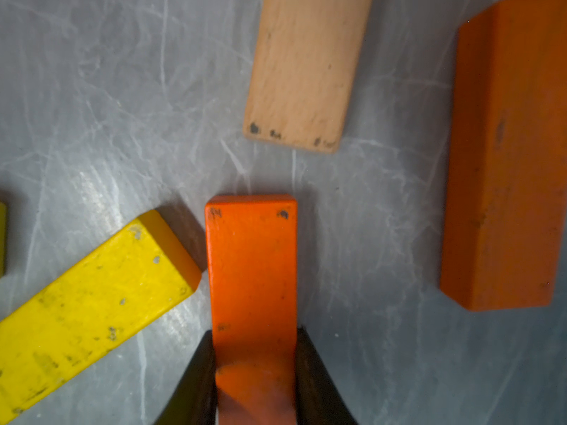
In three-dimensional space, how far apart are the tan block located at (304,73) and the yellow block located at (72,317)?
about 10.3 centimeters

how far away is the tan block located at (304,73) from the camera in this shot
about 6.7 centimeters

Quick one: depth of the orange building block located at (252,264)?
about 7.6 centimeters

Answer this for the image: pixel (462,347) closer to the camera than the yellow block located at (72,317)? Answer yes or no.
no

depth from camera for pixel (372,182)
about 9.1 centimeters

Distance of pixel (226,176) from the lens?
about 8.4 centimeters

